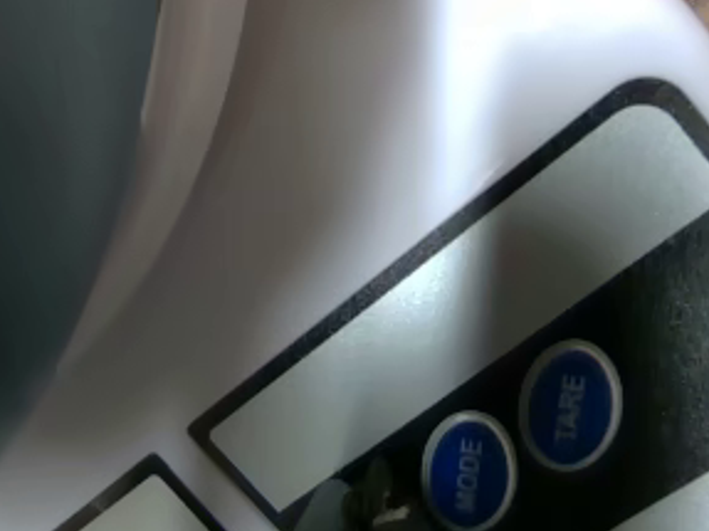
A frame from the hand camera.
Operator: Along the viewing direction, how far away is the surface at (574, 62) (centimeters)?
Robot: 7.8 centimeters
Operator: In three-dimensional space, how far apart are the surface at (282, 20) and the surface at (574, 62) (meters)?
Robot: 0.030 meters
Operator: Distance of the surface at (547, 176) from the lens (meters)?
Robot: 0.080 meters
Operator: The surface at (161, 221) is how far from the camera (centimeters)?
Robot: 8.9 centimeters
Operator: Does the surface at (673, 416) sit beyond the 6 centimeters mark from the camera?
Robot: yes
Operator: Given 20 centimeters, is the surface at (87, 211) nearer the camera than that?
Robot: yes
